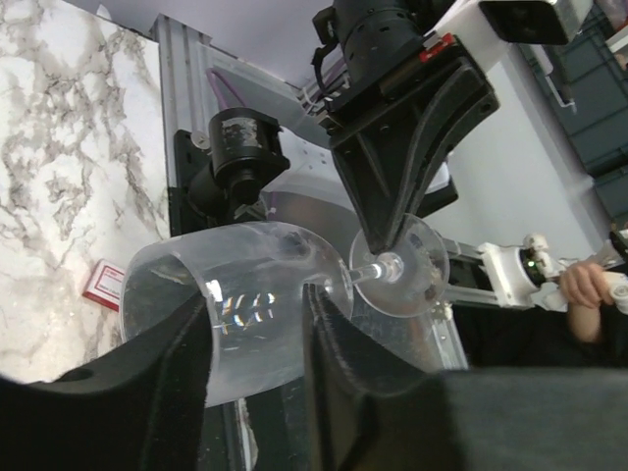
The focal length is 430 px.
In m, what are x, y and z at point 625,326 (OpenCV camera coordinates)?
(0.728, 0.214, 1.051)

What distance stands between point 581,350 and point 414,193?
101.2cm

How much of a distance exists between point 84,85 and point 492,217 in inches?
84.55

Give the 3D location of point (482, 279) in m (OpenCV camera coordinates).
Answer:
(0.386, 0.102, 1.016)

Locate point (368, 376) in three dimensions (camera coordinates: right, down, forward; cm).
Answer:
(0.9, 2.4, 7.2)

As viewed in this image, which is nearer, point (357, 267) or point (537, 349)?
point (357, 267)

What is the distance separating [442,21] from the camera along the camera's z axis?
0.258 metres

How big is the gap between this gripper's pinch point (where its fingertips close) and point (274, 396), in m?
0.376

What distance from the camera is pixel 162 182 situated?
50.4cm

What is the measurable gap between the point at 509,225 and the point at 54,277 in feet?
7.250

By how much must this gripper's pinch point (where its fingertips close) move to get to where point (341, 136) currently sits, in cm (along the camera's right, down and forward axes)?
(3.8, -8.7, 14.4)

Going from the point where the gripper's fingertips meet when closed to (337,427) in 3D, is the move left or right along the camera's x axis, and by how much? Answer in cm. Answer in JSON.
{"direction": "right", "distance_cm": 2.4}

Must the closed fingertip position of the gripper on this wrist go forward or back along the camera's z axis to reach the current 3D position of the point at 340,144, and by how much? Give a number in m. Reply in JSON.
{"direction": "forward", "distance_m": 0.144}

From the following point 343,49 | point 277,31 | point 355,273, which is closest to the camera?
point 355,273

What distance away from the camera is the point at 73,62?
1.588ft

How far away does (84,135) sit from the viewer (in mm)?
454

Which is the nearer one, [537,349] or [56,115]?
[56,115]

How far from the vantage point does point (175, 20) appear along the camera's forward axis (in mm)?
640

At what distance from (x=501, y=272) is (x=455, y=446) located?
104.4 centimetres

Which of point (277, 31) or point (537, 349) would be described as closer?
point (277, 31)

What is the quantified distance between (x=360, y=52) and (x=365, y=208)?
109 mm

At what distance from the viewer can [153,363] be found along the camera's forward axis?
0.077 meters

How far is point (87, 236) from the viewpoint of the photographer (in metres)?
0.409

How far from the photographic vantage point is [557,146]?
2.121 metres

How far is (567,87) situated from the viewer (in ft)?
1.945

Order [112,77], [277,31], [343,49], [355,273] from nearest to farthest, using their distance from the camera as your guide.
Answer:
1. [355,273]
2. [343,49]
3. [112,77]
4. [277,31]

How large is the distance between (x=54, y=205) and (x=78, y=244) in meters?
0.046
